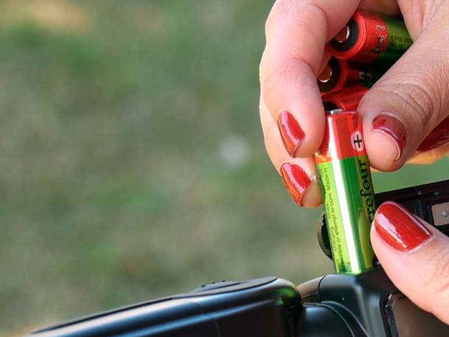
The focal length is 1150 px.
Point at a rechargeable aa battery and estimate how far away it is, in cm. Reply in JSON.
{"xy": [346, 191], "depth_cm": 33.9}
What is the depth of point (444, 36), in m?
0.381
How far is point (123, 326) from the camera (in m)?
0.299
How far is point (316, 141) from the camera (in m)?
0.342
